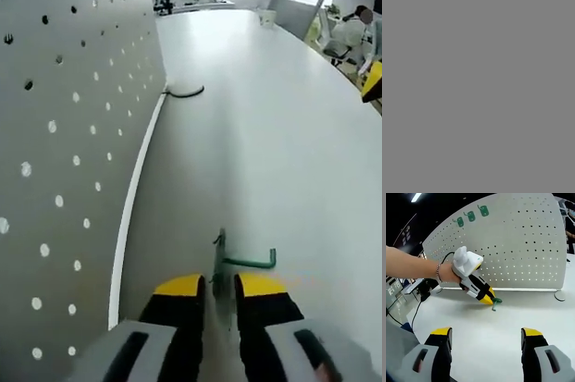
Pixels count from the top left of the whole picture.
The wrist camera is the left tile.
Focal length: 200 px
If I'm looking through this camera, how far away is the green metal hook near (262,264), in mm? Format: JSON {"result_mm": 121}
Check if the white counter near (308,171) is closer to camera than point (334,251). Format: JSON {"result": false}
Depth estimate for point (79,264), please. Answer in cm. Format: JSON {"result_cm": 9.2}
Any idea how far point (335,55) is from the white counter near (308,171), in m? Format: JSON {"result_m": 2.263}
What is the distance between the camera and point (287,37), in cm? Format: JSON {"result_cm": 43.2}
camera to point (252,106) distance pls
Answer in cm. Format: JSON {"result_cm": 21.9}
